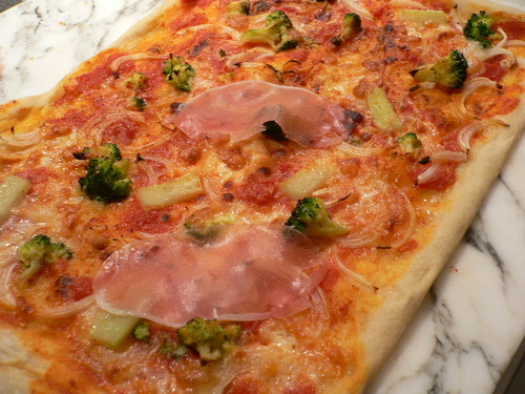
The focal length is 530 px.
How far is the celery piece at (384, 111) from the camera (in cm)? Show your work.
Edges: (372, 87), (396, 130)
True span ≈ 4.2 cm
Span in pixels = √((396 - 372)² + (130 - 87)²) = 49 px
Depth = focal length × true span / span in pixels = 530 × 4.2 / 49 = 45.4 cm
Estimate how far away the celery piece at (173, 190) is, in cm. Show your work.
Edges: (139, 201), (201, 182)
True span ≈ 4.7 cm
Span in pixels = √((201 - 139)² + (201 - 182)²) = 65 px
Depth = focal length × true span / span in pixels = 530 × 4.7 / 65 = 38.3 cm
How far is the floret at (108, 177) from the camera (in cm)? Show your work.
Edges: (106, 143), (106, 203)
True span ≈ 4.4 cm
Span in pixels = 203 - 143 = 60 px
Depth = focal length × true span / span in pixels = 530 × 4.4 / 60 = 38.9 cm
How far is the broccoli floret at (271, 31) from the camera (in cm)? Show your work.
Edges: (244, 42), (284, 13)
True span ≈ 4.9 cm
Span in pixels = √((284 - 244)² + (42 - 13)²) = 49 px
Depth = focal length × true span / span in pixels = 530 × 4.9 / 49 = 53.0 cm
